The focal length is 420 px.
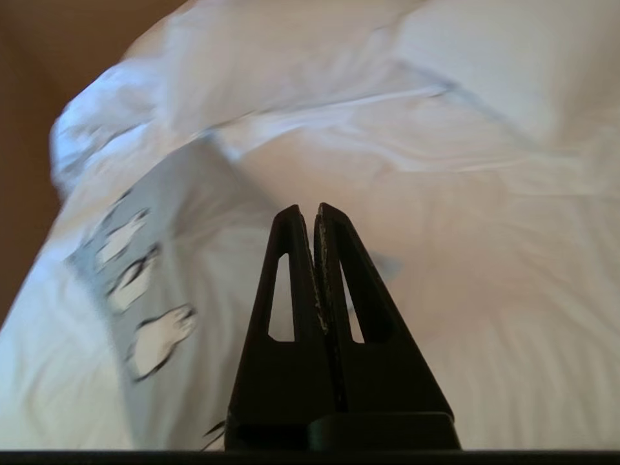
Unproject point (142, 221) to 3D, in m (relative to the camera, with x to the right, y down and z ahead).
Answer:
(-0.253, -0.017, 0.616)

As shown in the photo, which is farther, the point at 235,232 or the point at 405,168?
the point at 405,168

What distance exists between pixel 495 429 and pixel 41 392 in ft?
2.14

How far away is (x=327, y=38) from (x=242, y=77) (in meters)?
0.21

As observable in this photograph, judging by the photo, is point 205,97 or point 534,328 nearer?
point 534,328

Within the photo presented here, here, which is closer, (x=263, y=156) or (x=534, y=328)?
(x=534, y=328)

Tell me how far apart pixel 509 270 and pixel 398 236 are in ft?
0.54

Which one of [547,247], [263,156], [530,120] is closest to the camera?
[547,247]

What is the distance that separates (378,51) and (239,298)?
68.2cm

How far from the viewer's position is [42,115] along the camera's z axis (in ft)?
7.17

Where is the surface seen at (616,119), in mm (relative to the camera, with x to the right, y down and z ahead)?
(479, -178, 689)

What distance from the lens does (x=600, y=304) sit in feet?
1.64

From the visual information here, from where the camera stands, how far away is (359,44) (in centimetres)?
92.7

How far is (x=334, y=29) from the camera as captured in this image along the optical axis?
0.94m

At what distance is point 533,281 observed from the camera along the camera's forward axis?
21.27 inches

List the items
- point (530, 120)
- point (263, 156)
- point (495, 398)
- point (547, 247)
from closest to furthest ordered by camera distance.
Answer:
point (495, 398) < point (547, 247) < point (530, 120) < point (263, 156)

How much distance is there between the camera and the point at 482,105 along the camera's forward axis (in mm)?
791

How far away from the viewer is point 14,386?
66.2 cm

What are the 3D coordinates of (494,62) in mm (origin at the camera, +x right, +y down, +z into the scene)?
(316, -292, 743)

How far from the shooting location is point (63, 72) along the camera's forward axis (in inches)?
91.36

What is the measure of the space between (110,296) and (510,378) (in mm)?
514

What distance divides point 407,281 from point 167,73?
2.827 ft

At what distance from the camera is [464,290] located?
560mm
